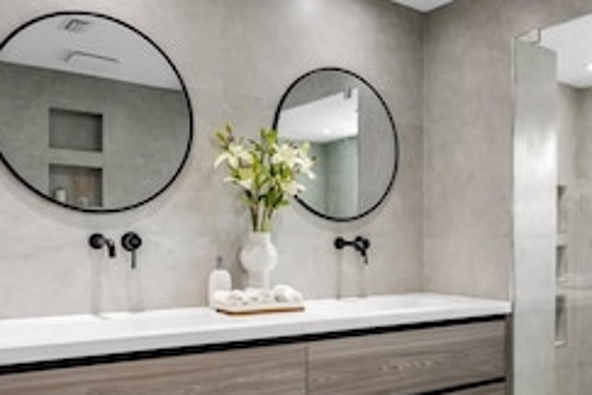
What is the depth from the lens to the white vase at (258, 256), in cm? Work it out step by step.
Edges: (258, 231), (258, 289)
True size across the view ≈ 25.3 cm
Size in the image = 289 - 231 = 58 px
Focal length ≈ 630 px
Depth = focal length * true size / size in the image = 630 * 25.3 / 58 = 274.8 cm
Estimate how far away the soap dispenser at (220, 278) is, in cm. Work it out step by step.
Edges: (217, 256), (217, 305)
True size across the view ≈ 21.0 cm
Size in the image = 305 - 256 = 49 px
Depth = focal length * true size / size in the image = 630 * 21.0 / 49 = 270.0 cm
